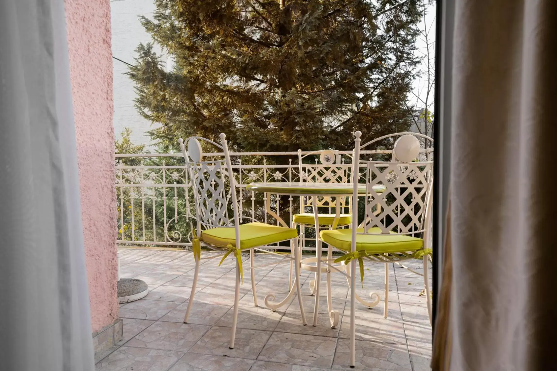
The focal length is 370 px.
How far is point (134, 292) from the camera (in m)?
2.732
